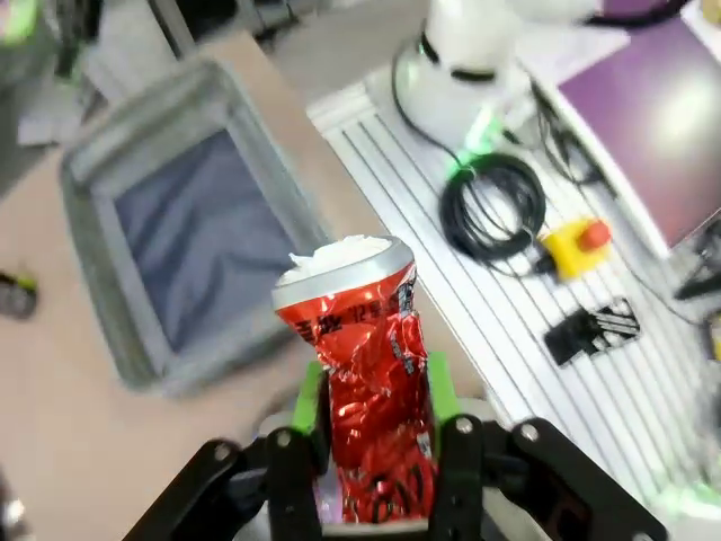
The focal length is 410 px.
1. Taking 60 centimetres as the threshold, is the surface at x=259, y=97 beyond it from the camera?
no
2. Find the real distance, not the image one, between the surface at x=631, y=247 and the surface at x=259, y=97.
Approximately 59.1 centimetres.
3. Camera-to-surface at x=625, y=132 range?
52.3 centimetres from the camera.
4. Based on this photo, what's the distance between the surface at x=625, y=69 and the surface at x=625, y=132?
I'd say 12.2 centimetres.
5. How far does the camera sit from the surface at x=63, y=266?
The depth is 40.8 centimetres.
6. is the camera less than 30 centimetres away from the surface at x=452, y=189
no
